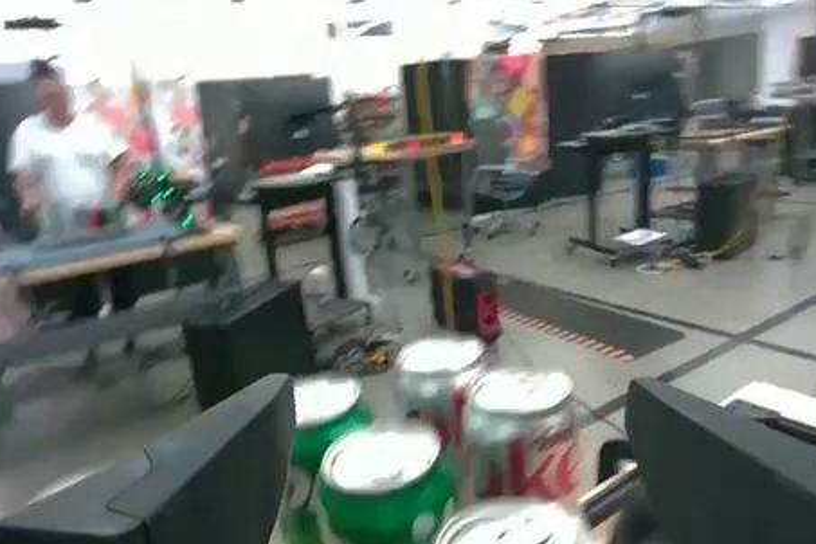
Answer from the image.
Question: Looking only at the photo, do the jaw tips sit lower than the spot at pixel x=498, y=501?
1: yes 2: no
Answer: 2

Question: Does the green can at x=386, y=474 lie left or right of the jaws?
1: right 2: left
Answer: 2

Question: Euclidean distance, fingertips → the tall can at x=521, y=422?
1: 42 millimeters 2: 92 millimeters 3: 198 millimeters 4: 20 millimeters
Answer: 3

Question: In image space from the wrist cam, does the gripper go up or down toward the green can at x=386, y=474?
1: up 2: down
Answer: 2

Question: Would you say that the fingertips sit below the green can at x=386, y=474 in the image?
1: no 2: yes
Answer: 1

